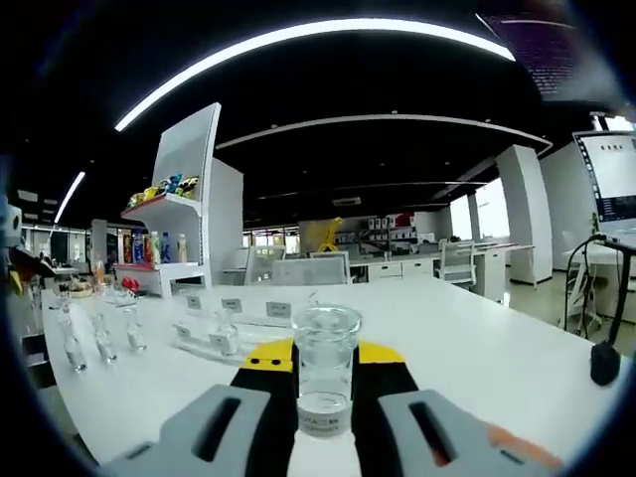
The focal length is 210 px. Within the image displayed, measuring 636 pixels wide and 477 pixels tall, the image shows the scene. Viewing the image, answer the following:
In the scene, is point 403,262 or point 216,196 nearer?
point 403,262

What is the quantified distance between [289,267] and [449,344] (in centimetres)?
106.0

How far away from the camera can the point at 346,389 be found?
0.097 metres

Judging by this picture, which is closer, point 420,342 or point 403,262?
point 420,342

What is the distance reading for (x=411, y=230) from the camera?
5196 millimetres

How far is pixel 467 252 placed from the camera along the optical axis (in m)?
2.186

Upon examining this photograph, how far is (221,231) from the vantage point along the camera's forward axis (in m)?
3.124

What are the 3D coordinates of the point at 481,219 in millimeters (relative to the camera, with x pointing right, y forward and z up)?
(3852, 4192, 509)

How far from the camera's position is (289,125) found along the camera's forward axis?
2.633 metres

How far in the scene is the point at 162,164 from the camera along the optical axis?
4.125 ft

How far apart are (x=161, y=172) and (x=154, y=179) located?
4.52 inches

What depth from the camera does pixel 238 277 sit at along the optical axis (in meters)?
2.721

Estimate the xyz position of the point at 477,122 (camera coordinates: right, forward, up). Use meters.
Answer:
(2.287, 2.204, 1.777)

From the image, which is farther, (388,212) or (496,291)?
(388,212)

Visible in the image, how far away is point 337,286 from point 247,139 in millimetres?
2834

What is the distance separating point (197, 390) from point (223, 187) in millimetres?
3601

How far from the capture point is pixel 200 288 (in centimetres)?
110.4

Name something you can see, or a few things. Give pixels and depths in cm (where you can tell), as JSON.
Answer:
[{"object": "black microphone", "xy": [602, 364]}, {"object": "small clear glass reagent bottle", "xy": [325, 383]}, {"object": "rack", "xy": [201, 343], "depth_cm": 33.5}]
